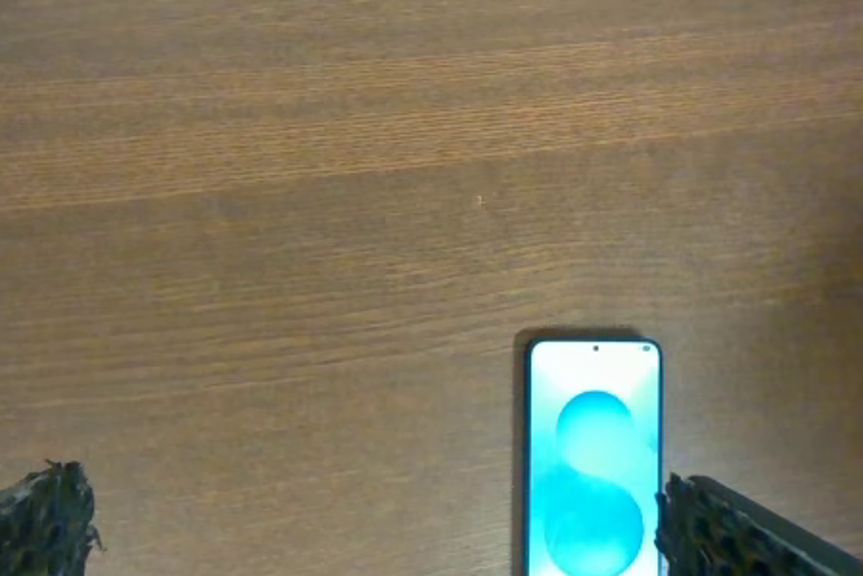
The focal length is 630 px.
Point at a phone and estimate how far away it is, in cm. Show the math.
Location: (591, 561)
Opposite edges: (526, 482), (660, 482)
Span in the image = 660 - 526 = 134 px
Actual span ~ 7.6 cm
Depth = focal length * actual span / span in the image = 630 * 7.6 / 134 = 35.7 cm
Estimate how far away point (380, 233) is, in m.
0.341
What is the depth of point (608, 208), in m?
0.355
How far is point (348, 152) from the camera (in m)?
0.342
